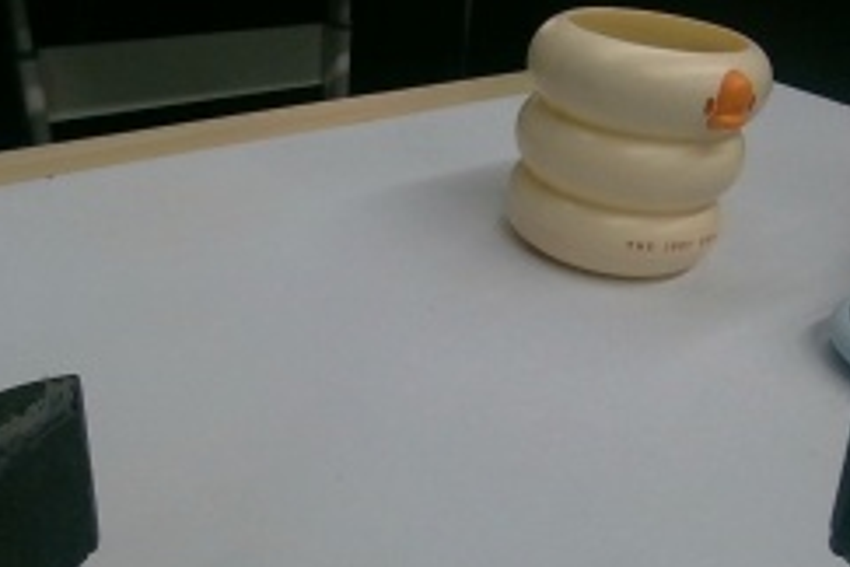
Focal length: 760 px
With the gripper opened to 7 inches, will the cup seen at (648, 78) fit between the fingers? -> Yes
